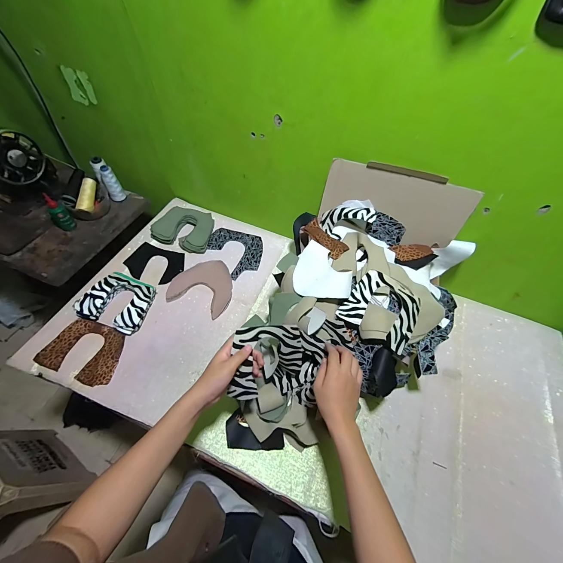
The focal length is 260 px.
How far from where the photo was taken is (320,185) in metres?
0.657

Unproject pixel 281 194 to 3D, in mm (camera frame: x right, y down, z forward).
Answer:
(1, -240, 733)

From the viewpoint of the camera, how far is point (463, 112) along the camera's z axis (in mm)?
444

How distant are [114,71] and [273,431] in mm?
906

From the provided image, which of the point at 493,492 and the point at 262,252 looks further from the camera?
the point at 262,252

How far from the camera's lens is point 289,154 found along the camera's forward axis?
2.076 feet

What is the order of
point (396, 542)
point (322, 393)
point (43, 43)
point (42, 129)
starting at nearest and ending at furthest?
point (396, 542)
point (322, 393)
point (43, 43)
point (42, 129)

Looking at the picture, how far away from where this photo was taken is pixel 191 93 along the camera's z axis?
0.606 m

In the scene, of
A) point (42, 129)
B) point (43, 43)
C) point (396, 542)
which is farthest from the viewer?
point (42, 129)

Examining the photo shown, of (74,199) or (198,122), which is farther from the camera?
(74,199)

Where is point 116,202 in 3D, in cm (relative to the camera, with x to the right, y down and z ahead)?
(-53.5, -25.6, 86.0)

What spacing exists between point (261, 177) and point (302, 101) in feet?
0.730

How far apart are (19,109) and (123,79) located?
2.433 ft

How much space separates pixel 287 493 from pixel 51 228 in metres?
0.928

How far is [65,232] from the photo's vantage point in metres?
0.784

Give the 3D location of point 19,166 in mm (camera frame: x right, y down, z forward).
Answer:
(-713, -312, 720)

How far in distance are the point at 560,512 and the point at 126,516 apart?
0.729 metres

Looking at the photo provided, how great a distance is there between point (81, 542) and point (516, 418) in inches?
30.12

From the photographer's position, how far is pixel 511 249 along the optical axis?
0.584m

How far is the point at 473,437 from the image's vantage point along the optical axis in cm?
55.4

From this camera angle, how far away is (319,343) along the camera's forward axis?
0.517m

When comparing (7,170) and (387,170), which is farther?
(7,170)

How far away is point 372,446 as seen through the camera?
53.7cm
